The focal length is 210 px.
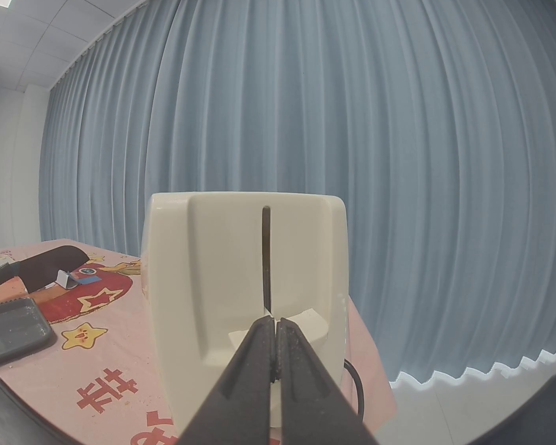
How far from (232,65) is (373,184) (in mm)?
876

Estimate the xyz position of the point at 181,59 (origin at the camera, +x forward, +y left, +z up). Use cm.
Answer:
(95.6, 58.2, 97.3)

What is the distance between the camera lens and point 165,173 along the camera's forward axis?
1.020 m

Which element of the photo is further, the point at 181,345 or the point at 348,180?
the point at 348,180

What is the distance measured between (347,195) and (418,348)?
828mm

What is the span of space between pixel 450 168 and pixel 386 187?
0.960 feet

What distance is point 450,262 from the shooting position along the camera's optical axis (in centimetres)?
71.5

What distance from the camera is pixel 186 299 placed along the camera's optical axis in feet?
0.278

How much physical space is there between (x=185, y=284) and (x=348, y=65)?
3.478ft

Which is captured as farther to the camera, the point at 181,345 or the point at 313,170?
the point at 313,170

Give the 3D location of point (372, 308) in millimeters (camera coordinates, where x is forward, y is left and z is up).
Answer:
(840, -427, -389)

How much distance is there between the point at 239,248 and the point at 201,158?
0.942 m

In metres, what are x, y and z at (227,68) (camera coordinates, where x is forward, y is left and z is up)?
(0.852, 0.252, 0.762)

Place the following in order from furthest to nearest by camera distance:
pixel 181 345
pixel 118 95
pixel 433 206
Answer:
pixel 118 95 > pixel 433 206 > pixel 181 345

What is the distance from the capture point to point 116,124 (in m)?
1.160

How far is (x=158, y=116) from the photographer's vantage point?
98.3 cm

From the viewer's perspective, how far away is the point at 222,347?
9.2cm

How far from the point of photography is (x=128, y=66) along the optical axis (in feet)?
3.514

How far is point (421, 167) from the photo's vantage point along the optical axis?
2.359 ft

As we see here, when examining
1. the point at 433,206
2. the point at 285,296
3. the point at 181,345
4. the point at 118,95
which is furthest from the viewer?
the point at 118,95

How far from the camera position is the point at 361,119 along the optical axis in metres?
0.776

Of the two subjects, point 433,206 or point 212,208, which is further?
point 433,206

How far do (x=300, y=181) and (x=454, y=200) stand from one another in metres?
0.665
